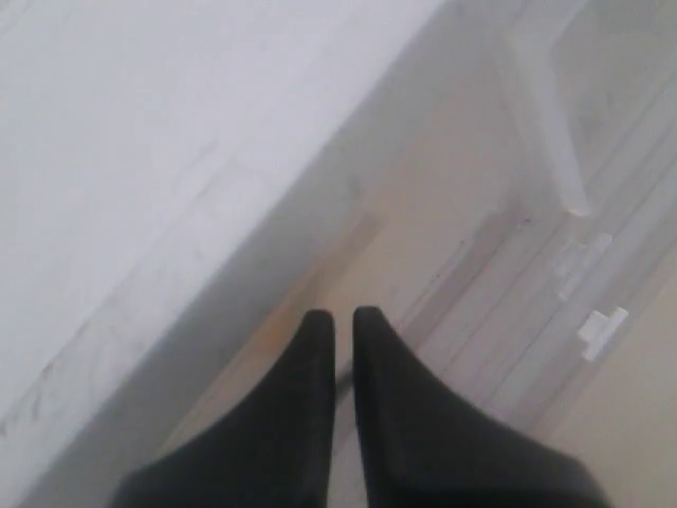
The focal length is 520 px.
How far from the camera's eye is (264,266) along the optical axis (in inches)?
3.78

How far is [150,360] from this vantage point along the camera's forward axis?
0.09 meters

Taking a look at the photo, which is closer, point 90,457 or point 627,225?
point 90,457

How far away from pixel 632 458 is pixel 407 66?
0.775 ft

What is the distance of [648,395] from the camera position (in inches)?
10.01

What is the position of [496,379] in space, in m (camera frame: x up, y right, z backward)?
(-0.064, 0.068, -0.224)

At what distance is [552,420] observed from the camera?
0.27 metres

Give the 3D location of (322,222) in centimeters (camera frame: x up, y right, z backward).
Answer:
(0.1, -0.3, -10.1)

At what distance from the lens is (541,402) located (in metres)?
0.27

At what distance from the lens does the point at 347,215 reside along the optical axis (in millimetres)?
106

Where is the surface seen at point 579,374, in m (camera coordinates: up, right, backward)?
(-0.075, 0.127, -0.274)

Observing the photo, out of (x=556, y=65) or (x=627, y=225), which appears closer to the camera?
(x=556, y=65)

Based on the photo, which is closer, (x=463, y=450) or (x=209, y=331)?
(x=463, y=450)

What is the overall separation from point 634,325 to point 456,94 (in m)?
0.21

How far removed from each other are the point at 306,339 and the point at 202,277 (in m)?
0.02

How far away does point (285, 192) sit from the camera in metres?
0.09

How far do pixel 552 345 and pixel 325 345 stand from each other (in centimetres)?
18.0

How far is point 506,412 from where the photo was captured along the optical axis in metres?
0.25

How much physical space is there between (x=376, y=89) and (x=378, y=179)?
1.9cm

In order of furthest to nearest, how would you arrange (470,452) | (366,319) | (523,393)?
(523,393), (366,319), (470,452)

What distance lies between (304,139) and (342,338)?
39 mm

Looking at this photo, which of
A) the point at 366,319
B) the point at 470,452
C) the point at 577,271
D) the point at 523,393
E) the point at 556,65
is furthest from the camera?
the point at 523,393

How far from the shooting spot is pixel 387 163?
10.7 cm
